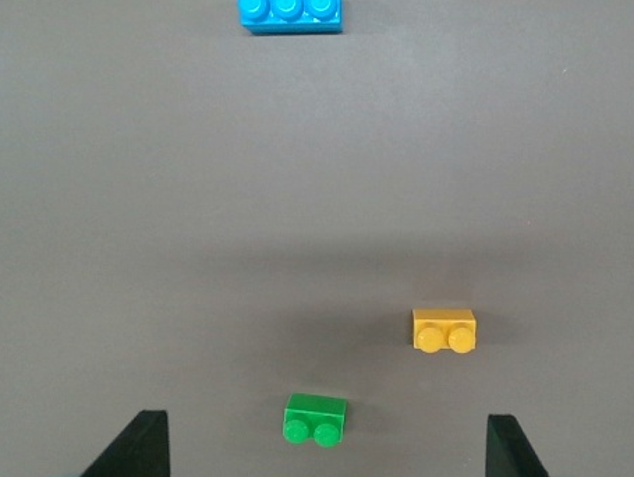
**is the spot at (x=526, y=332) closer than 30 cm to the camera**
no

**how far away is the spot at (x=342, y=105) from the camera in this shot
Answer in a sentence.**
I'd say 54.7 cm.

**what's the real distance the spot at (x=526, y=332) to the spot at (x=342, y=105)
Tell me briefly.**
Close to 31.2 cm.

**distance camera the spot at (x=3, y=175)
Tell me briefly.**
About 60.3 cm.

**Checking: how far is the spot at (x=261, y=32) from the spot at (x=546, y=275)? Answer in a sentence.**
That's roughly 38.8 cm.

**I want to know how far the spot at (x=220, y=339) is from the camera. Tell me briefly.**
About 61.2 cm.

